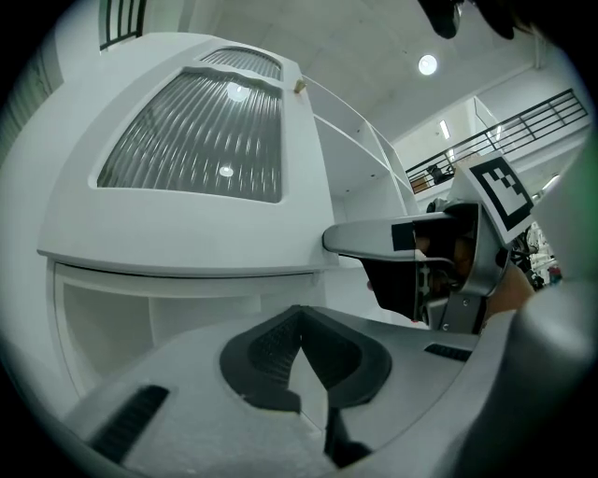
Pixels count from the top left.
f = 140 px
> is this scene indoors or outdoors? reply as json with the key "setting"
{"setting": "indoors"}
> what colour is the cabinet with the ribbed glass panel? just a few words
white
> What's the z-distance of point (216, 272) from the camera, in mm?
105 mm
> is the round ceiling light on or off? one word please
on
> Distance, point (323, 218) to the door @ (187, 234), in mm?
129 mm
